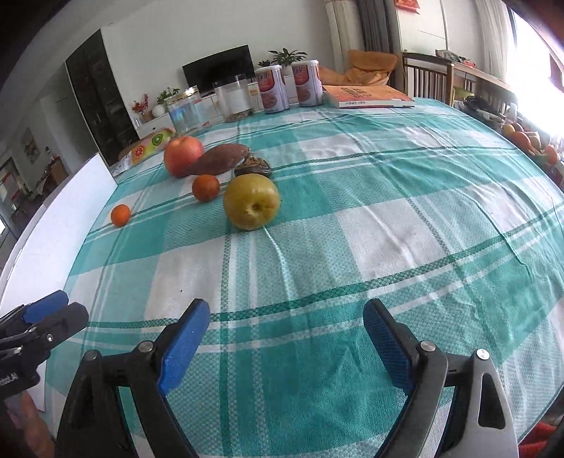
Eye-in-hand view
**Question:** Order point [322, 191] and the yellow pear at [252, 202] by distance to the camera: which is closest?
A) the yellow pear at [252, 202] B) point [322, 191]
**Answer:** A

**Question:** Point [446, 311] or point [138, 94]: which one is nearer the camera?
A) point [138, 94] B) point [446, 311]
**Answer:** B

**Question:** How far would I have to move to get from the yellow pear at [252, 202] to point [322, 191] in a straight line?
A) 8.1 centimetres B) 2.6 centimetres C) 5.6 centimetres D) 3.8 centimetres
**Answer:** A

**Question:** Is point [358, 177] at a shallower depth than point [347, 384]?
A) Yes B) No
**Answer:** B

**Question:** Is point [356, 145] nearer the camera than point [332, 172] is?
A) No B) Yes
**Answer:** A

**Question:** What is the true 3D distance from point [138, 94] to point [347, 384]?
A) 164.6 centimetres B) 343.5 centimetres
**Answer:** B

